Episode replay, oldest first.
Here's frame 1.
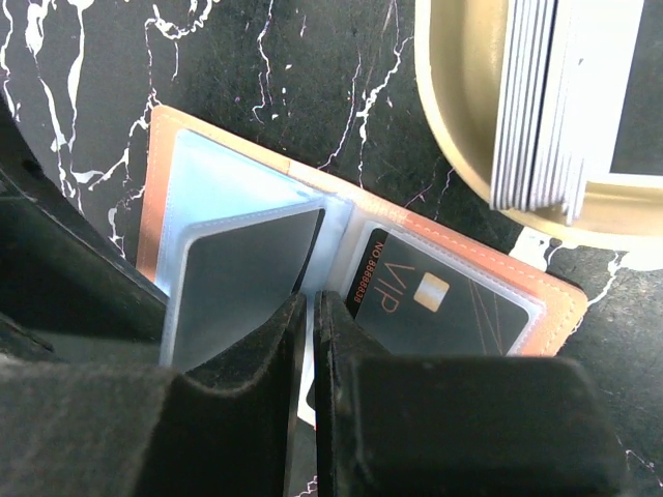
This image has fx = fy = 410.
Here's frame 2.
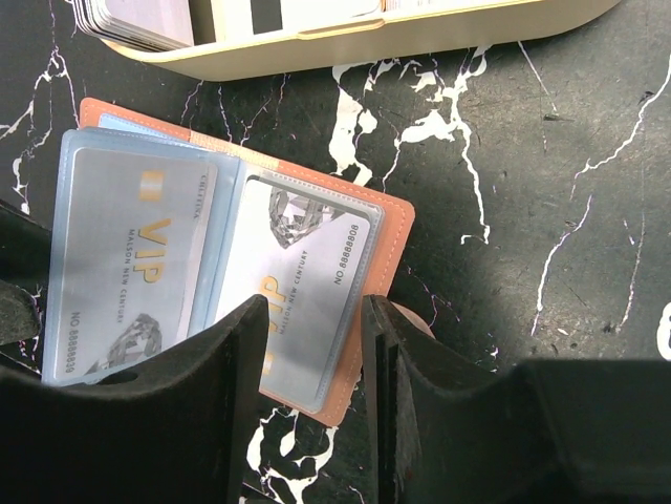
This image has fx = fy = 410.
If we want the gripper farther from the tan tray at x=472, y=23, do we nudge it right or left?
Left
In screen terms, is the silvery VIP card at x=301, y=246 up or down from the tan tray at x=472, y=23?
Down
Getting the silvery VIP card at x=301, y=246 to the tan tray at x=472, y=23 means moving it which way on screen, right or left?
Right
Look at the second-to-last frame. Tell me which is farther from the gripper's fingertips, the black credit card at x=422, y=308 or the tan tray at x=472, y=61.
The tan tray
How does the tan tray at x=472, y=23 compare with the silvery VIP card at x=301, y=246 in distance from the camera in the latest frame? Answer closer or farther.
Closer
